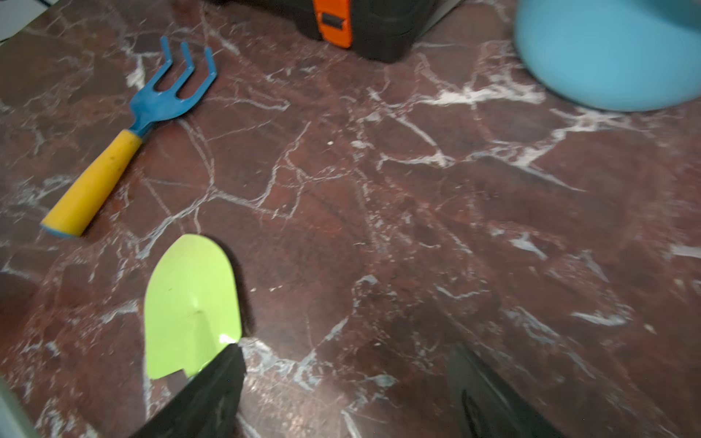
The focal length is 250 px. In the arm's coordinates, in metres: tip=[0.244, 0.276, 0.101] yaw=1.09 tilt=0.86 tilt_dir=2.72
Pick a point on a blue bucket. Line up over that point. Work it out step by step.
Blue bucket: pixel (614, 53)
Going straight down, the gripper lands at: (354, 341)
Offset right in the picture ~ 0.184 m
Offset up in the picture ~ 0.174 m
Picture right, in the arm's axes = (cos(yaw), sin(yaw)) = (cos(1.09), sin(1.09)) = (0.462, 0.887)
Picture up, in the arm's axes = (-sin(yaw), cos(yaw)) = (-0.887, 0.462)
Move = offset right * picture right + offset up * picture up = 0.184 * (0.462, 0.887) + 0.174 * (-0.887, 0.462) = (-0.069, 0.244) m
New position = tip + move = (0.244, 0.276) + (-0.069, 0.244) = (0.175, 0.520) m
Length of the move = sqrt((-0.069)**2 + 0.244**2) = 0.254 m
Lined up before moving (within 0.02 m)? 0.254 >= 0.02, so no
